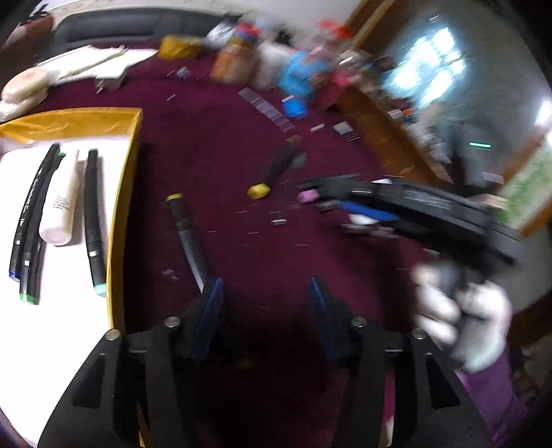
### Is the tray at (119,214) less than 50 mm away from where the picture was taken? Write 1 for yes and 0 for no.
0

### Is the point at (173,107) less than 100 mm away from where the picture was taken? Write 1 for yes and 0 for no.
0

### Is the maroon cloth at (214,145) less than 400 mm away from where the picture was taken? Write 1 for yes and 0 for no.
1

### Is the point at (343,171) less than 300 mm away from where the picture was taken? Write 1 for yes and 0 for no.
0

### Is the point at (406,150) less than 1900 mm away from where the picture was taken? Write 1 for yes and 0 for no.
1

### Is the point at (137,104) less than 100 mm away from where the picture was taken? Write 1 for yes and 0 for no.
0

